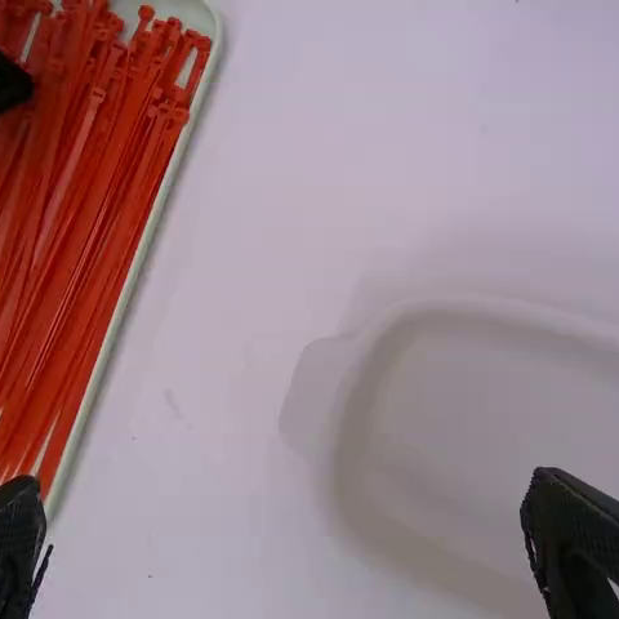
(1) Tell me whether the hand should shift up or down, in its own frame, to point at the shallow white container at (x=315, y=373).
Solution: down
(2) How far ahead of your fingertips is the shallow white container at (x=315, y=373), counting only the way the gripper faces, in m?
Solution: 0.142
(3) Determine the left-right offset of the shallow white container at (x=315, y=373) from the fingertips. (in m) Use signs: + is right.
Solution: +0.014
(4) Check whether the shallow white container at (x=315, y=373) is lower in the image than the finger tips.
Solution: no
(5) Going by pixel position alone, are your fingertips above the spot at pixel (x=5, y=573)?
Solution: yes
